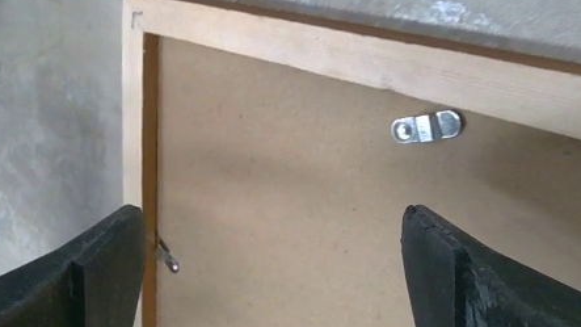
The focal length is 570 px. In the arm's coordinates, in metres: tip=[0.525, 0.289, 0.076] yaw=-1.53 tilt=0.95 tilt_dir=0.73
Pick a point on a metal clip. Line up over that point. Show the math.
Metal clip: pixel (413, 129)
Spot straight below the gripper: (376, 181)
Gap right in the image ≈ 0.015 m
Gap up in the image ≈ 0.019 m
Image right, in the arm's axes = (cos(yaw), sin(yaw)) = (cos(-1.53), sin(-1.53)) = (0.041, -0.999)
Image up, in the arm's axes = (-sin(yaw), cos(yaw)) = (0.999, 0.041)
Move = gap right · image right + gap up · image up = 0.015 · (0.041, -0.999) + 0.019 · (0.999, 0.041) = (0.020, -0.014) m
Target = tip + move = (0.525, 0.289) + (0.020, -0.014) = (0.545, 0.275) m
Distance to move = √(0.020² + (-0.014)²) = 0.024 m
Lined up already (within 0.02 m)? 0.024 ≥ 0.02, so no
